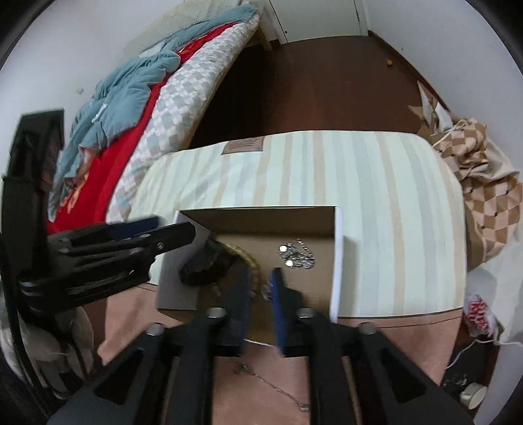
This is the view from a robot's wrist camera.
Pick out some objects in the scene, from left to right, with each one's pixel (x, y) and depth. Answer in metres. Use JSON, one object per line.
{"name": "red blanket", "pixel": [88, 205], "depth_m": 0.405}
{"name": "bed", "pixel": [176, 106], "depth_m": 0.507}
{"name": "thin silver necklace", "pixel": [239, 368], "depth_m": 0.197}
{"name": "gold bracelet", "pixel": [255, 268], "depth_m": 0.237}
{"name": "open cardboard box", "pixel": [260, 232], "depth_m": 0.247}
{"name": "silver chain bracelet", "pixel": [293, 258], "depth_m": 0.227}

